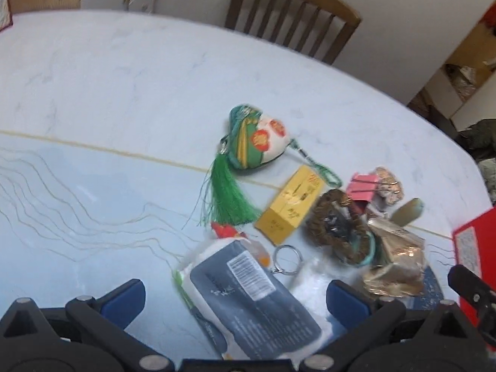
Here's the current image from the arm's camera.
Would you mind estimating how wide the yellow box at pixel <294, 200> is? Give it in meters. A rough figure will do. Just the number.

0.03

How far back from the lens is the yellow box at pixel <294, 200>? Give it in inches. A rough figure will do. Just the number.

10

